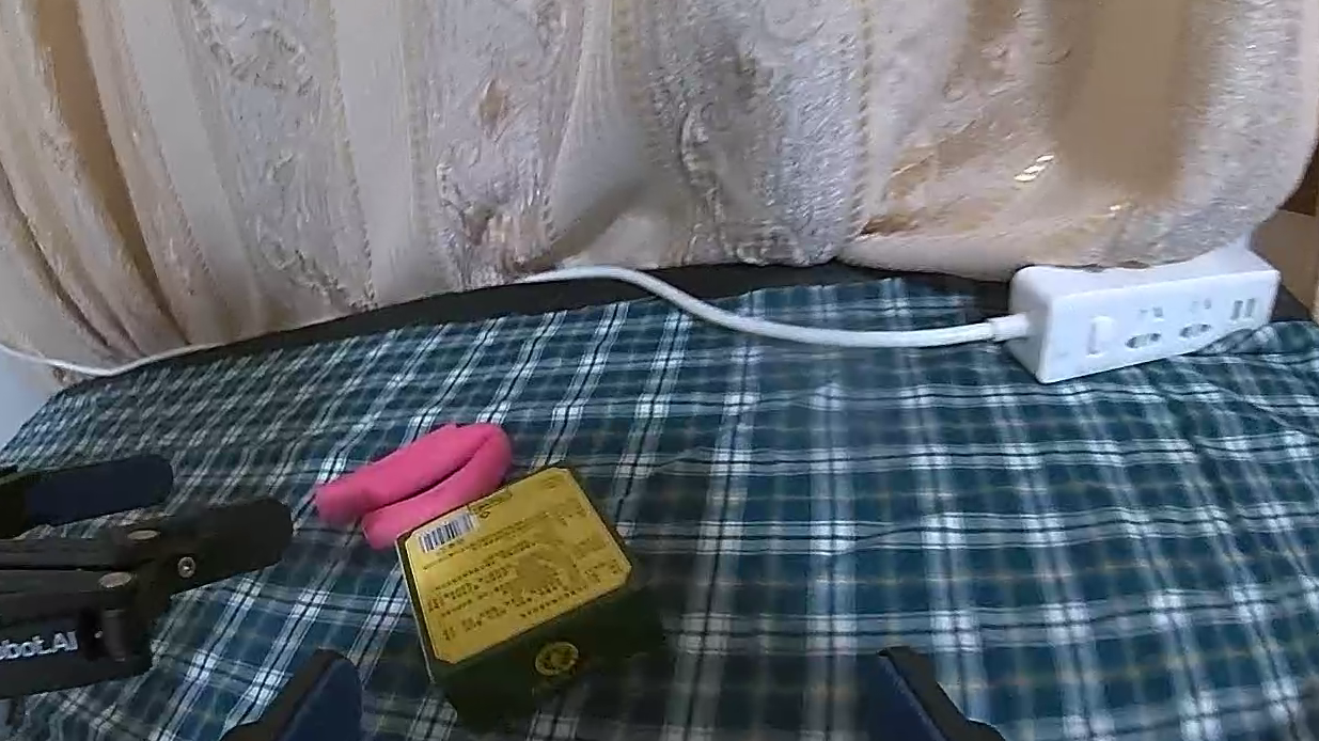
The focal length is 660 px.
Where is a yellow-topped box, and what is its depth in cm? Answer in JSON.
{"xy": [520, 584], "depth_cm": 18.0}
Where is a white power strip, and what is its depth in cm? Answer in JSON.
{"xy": [1146, 319], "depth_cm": 21.9}
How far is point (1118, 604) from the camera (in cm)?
15.6
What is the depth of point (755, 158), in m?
0.272
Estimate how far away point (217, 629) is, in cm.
23.1
